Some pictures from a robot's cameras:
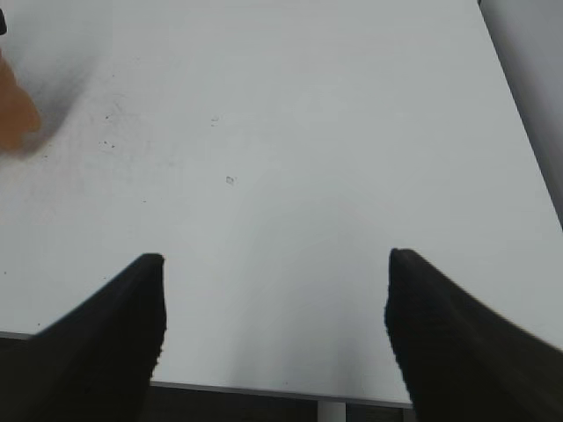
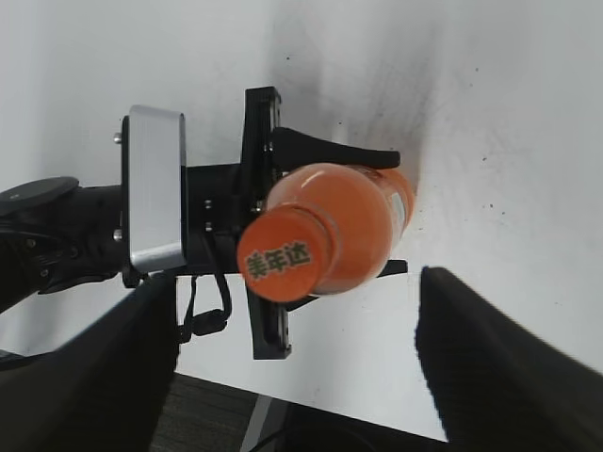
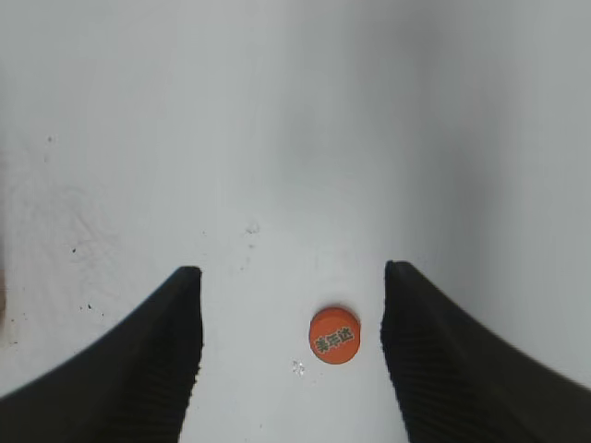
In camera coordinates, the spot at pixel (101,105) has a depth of 27 centimetres.
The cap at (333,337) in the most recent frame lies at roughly 25 centimetres from the camera.
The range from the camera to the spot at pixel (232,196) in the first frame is 41 centimetres.
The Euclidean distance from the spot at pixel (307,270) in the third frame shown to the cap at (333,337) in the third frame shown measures 4 centimetres.
